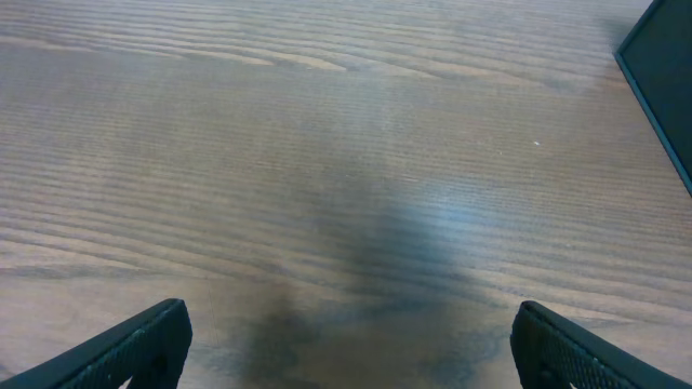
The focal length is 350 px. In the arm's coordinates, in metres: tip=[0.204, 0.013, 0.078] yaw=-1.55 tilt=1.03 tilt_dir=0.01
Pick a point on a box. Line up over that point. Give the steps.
Box: at (661, 80)
Spot straight below the gripper: (343, 364)
Error right in the image ≈ 0.229 m
Error up in the image ≈ 0.186 m
Image right, in the arm's axes = (cos(yaw), sin(yaw)) = (cos(-1.55), sin(-1.55)) = (0.021, -1.000)
Image up, in the arm's axes = (-sin(yaw), cos(yaw)) = (1.000, 0.021)
Move = error right × image right + error up × image up = 0.229 × (0.021, -1.000) + 0.186 × (1.000, 0.021) = (0.191, -0.225) m
New position = tip + move = (0.204, 0.013) + (0.191, -0.225) = (0.395, -0.212) m
Length of the move = √(0.191² + (-0.225)²) = 0.295 m
Already lined up (within 0.02 m)? 0.295 ≥ 0.02, so no
